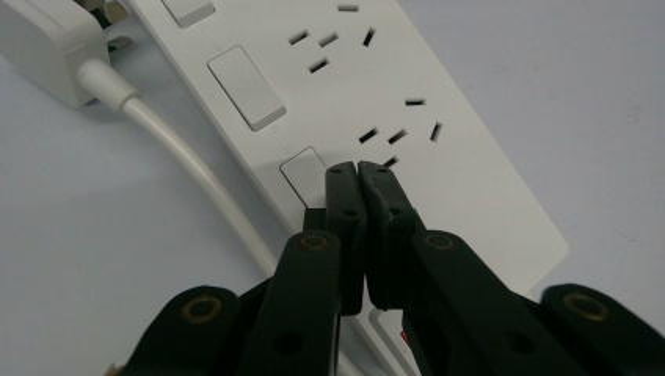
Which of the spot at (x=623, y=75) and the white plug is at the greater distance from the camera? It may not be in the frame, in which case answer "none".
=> spot at (x=623, y=75)
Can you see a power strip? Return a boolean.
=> true
